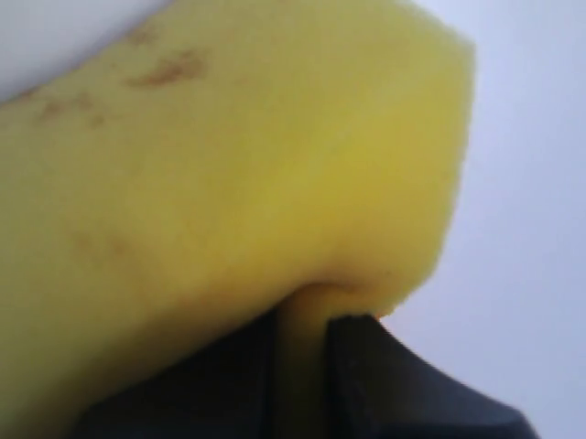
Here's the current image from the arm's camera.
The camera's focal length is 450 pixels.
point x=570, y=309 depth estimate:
178 mm
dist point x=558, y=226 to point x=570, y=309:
41 mm
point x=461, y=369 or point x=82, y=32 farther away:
point x=461, y=369
